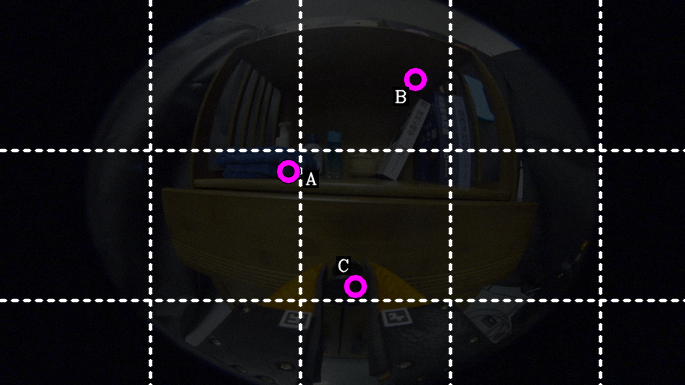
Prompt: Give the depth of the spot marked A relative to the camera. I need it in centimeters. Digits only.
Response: 26.6

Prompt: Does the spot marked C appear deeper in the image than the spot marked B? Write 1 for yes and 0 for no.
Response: 0

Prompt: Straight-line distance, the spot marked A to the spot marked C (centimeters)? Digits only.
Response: 22.1

